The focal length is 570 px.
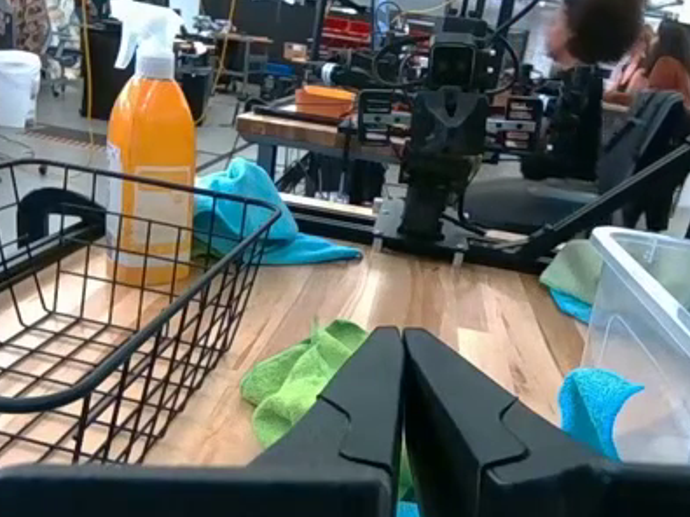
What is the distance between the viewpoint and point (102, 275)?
22.37 inches

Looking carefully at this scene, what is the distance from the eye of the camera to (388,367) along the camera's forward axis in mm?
85

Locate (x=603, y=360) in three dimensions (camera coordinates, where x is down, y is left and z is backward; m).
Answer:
(0.069, -0.175, -0.378)

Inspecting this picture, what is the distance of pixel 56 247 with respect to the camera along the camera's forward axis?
584 mm

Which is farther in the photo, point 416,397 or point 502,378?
point 502,378

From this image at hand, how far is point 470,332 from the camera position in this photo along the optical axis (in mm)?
565

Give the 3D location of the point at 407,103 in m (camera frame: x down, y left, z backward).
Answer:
(-0.170, -0.069, -0.622)

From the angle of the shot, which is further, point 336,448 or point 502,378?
point 502,378

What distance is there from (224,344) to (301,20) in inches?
216.06

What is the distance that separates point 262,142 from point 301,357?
1.515 m

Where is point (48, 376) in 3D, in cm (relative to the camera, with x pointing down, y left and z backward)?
(8.4, 21.2, -40.5)

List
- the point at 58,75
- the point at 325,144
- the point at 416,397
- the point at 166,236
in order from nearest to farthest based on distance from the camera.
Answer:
the point at 416,397 < the point at 166,236 < the point at 325,144 < the point at 58,75

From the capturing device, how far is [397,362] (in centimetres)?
8.6

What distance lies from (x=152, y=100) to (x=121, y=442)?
1.010 feet

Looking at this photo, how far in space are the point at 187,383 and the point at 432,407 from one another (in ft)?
1.214

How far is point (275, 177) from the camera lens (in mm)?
2109

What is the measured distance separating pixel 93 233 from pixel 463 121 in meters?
0.416

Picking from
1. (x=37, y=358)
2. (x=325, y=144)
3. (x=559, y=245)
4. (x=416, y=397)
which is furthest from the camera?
(x=325, y=144)

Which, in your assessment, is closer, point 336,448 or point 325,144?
point 336,448

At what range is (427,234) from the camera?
30.04 inches

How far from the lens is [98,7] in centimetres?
534.0

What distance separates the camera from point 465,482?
0.067 metres

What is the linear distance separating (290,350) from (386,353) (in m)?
0.361
